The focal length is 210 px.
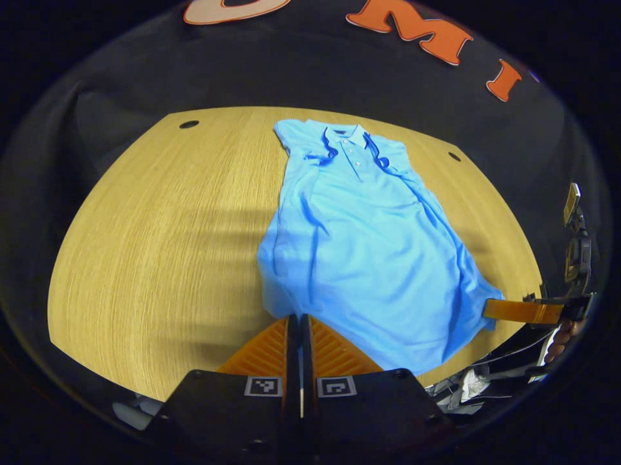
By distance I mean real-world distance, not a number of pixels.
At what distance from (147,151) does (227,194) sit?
29.6 cm

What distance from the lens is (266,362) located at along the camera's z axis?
0.080 m

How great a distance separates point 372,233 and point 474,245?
0.240 meters

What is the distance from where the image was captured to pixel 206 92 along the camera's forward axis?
0.406m

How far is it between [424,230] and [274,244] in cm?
23.0

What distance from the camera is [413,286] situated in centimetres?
22.2

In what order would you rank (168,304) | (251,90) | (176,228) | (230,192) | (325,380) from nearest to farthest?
(325,380), (168,304), (176,228), (230,192), (251,90)

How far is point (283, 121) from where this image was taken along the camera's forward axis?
1.340ft

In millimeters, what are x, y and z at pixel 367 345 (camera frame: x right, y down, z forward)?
(58, 127, 172)

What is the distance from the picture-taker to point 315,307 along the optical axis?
0.618 feet

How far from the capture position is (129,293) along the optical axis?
0.533ft

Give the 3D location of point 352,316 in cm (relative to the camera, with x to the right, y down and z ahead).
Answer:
(4.3, 9.5, 18.9)

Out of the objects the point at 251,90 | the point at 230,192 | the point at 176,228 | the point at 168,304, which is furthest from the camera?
the point at 251,90

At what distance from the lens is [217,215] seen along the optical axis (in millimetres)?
249

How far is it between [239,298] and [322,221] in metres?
0.142

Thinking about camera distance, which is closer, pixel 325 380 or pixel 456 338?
pixel 325 380

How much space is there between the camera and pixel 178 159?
31.8 cm

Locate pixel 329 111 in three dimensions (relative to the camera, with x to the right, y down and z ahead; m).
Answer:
(0.066, -0.430, 0.542)

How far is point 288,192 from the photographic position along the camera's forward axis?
0.927 feet

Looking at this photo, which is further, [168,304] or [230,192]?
[230,192]

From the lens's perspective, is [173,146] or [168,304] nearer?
[168,304]

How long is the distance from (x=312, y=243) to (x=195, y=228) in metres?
0.149

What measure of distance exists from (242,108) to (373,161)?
42.4cm
